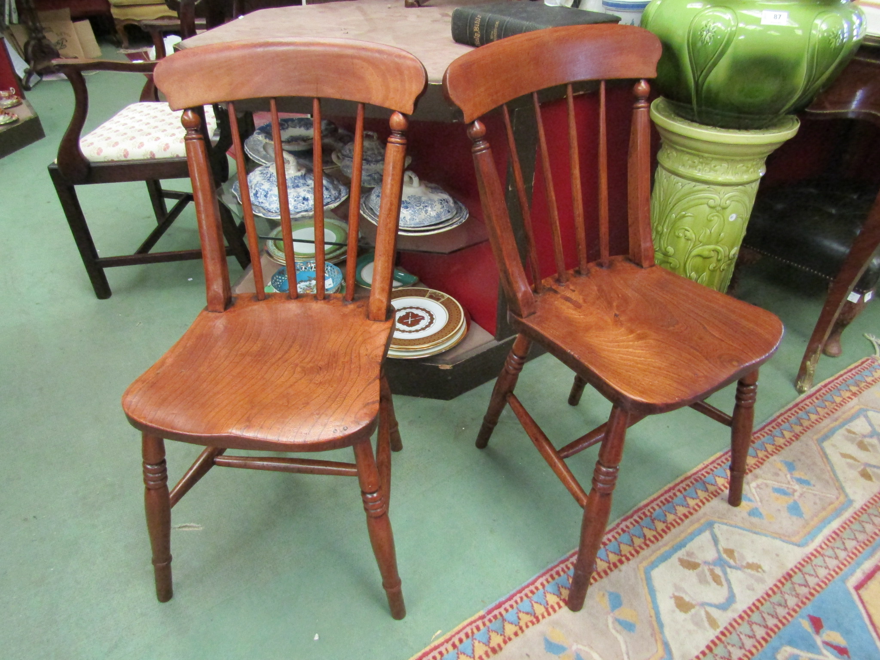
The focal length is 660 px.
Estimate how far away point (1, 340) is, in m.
1.846
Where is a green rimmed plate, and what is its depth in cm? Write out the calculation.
Pixel: (309, 234)
Edge pixels: (266, 247), (347, 234)
Size in pixels = √((347 - 266)² + (247 - 234)²) = 82 px
Physical size ≈ 22.2 cm
Depth = focal length · physical size / size in pixels = 660 · 22.2 / 82 = 178.7 cm
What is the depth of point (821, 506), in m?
1.425
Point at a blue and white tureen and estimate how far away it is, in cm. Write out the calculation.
Pixel: (294, 190)
Edge pixels: (232, 188), (347, 192)
Size in pixels = √((347 - 232)² + (192 - 188)²) = 115 px
Physical size ≈ 27.1 cm
Depth = focal length · physical size / size in pixels = 660 · 27.1 / 115 = 155.5 cm
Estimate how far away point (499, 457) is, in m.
1.534
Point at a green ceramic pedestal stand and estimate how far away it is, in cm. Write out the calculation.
Pixel: (706, 191)
Edge pixels: (686, 276), (722, 129)
Size in pixels = √((722 - 686)² + (276 - 129)²) = 151 px
Physical size ≈ 33.0 cm
Depth = focal length · physical size / size in pixels = 660 · 33.0 / 151 = 144.2 cm
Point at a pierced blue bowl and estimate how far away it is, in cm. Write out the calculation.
Pixel: (308, 278)
Edge pixels: (270, 280), (341, 277)
Size in pixels = √((341 - 270)² + (280 - 277)²) = 71 px
Physical size ≈ 18.4 cm
Depth = focal length · physical size / size in pixels = 660 · 18.4 / 71 = 171.0 cm
